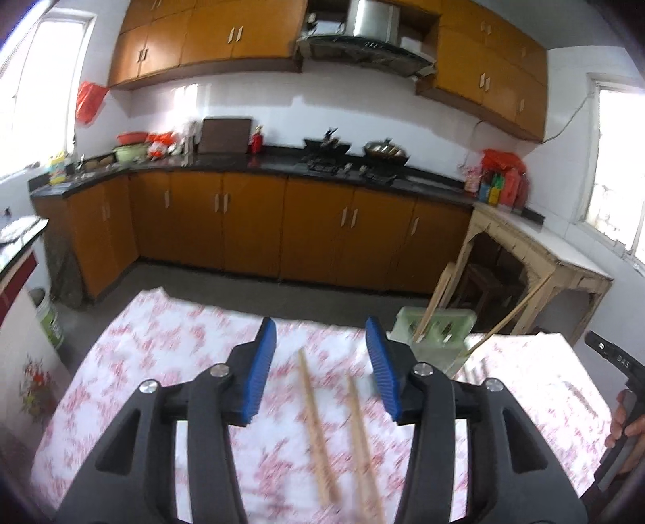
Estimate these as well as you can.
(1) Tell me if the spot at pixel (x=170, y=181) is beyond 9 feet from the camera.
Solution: No
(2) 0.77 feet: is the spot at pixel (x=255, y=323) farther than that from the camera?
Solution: Yes
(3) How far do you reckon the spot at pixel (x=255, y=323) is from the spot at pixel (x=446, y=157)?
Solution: Approximately 6.4 feet.
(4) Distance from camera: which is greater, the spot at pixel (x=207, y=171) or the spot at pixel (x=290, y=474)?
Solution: The spot at pixel (x=207, y=171) is further away.
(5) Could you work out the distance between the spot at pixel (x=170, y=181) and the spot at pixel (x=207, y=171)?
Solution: Just about 0.9 feet.
